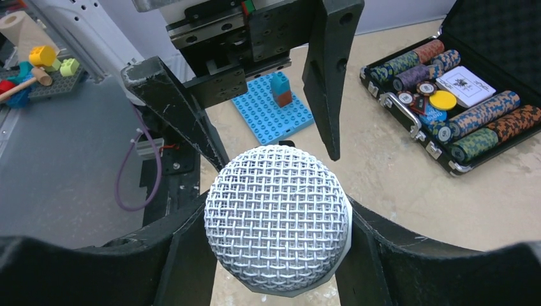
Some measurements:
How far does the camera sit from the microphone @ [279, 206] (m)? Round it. 0.09 meters
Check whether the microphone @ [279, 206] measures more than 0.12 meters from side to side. no
